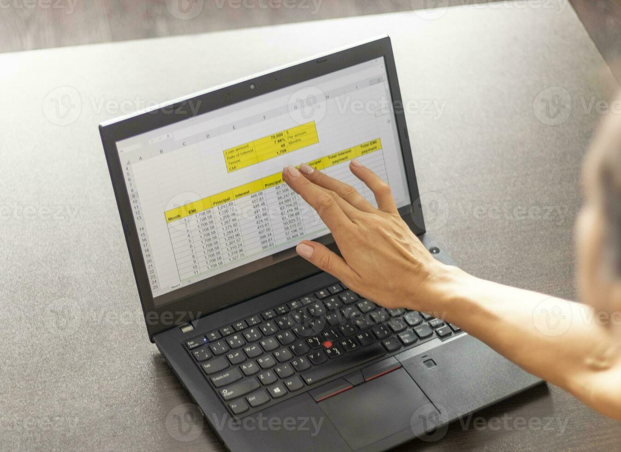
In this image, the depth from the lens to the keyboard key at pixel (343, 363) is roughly 1048 millimeters.
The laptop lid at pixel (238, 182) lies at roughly 1089 millimeters from the camera.
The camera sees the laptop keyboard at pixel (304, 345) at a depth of 1055 millimeters.
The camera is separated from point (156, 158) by 1054 millimeters.
